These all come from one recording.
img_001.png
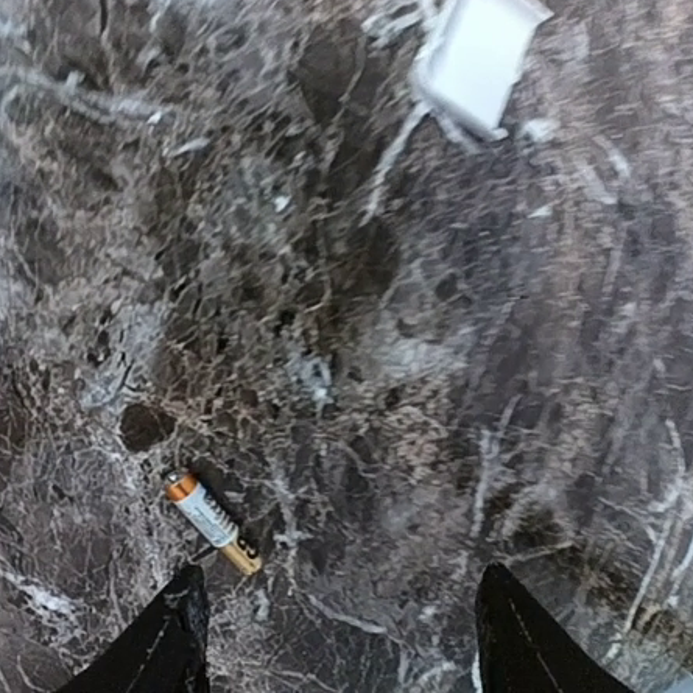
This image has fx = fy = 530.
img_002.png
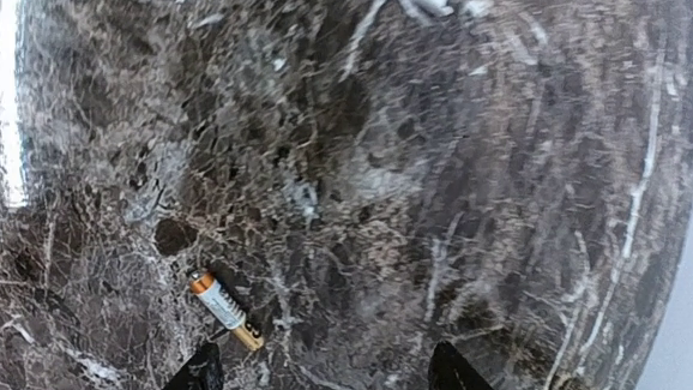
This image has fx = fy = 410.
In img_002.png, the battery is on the left.
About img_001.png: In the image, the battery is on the left.
